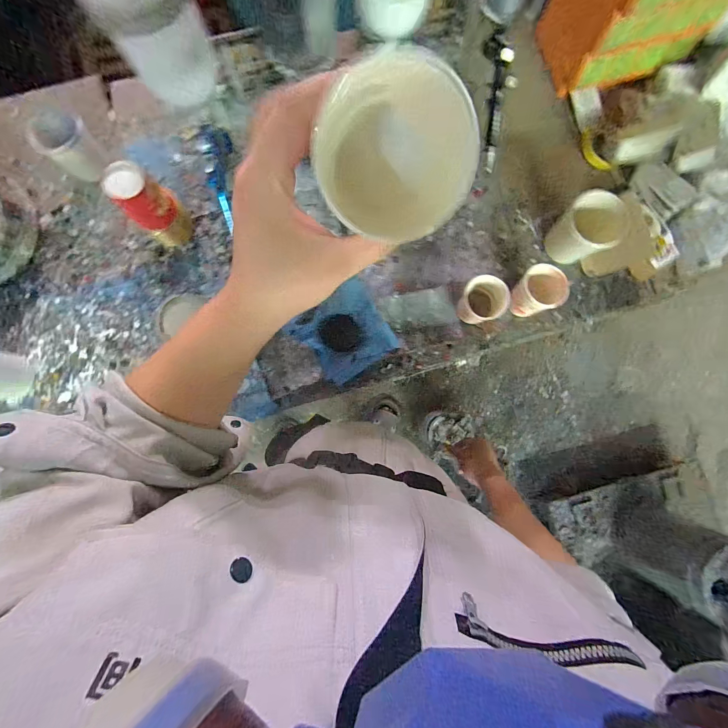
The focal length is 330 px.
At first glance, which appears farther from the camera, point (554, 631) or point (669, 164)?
point (669, 164)

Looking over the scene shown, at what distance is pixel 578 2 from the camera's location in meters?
0.508

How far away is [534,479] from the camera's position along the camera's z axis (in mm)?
1536

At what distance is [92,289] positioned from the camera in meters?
0.564

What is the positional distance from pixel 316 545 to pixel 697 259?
2.527 feet

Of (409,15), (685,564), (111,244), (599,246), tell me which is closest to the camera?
(409,15)

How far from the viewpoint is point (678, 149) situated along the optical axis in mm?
541

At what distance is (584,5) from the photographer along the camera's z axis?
0.503 meters

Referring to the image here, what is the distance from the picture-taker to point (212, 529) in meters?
0.217

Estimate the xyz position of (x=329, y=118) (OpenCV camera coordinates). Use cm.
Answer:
(-1.9, -13.1, 17.6)

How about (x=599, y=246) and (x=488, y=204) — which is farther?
(x=488, y=204)

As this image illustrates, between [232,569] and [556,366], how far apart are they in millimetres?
1734

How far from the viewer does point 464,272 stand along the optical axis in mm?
586

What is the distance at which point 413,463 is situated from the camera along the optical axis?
44.3cm

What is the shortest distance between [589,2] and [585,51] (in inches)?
2.19

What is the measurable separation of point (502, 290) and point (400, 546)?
0.421 metres

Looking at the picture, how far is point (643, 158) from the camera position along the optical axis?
0.558m

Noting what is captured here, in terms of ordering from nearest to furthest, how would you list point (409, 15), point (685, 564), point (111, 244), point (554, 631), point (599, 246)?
point (554, 631)
point (409, 15)
point (599, 246)
point (111, 244)
point (685, 564)

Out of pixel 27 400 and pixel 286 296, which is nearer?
pixel 286 296

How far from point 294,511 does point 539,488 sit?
5.228 ft

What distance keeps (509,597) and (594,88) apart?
0.809 meters

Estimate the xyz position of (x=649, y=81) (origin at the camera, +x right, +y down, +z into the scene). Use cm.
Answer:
(50.6, -50.1, 58.3)

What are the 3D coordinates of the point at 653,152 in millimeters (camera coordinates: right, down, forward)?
(487, -355, 554)
